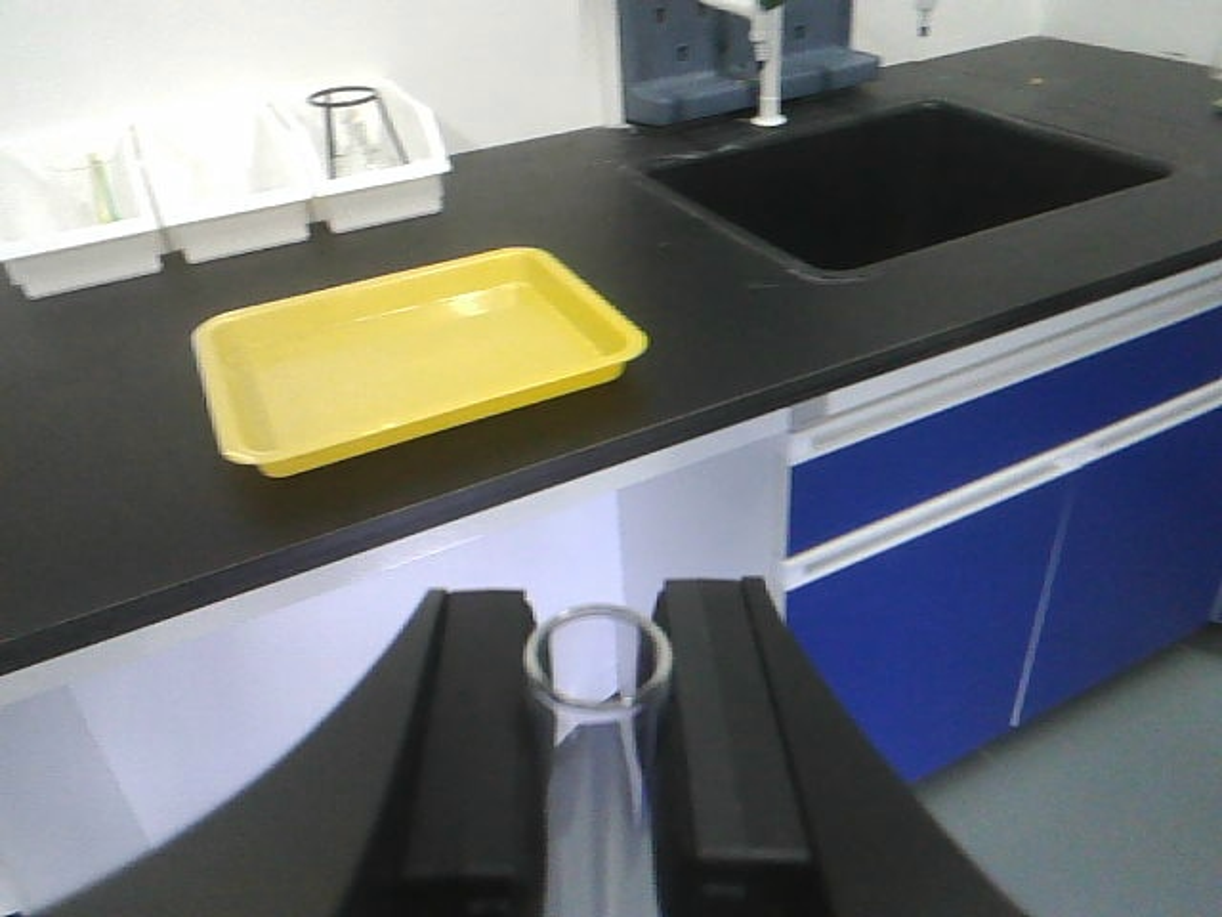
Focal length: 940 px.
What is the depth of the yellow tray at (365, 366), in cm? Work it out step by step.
Physical size: about 33.4 cm
Endpoints: (208, 406), (610, 305)
Size in the image = sqrt((610 - 208)^2 + (406 - 305)^2) = 414 px
Distance = focal length * physical size / size in the image = 940 * 33.4 / 414 = 75.8 cm
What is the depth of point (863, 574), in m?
0.957
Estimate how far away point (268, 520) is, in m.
0.642
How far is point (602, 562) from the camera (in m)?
1.199
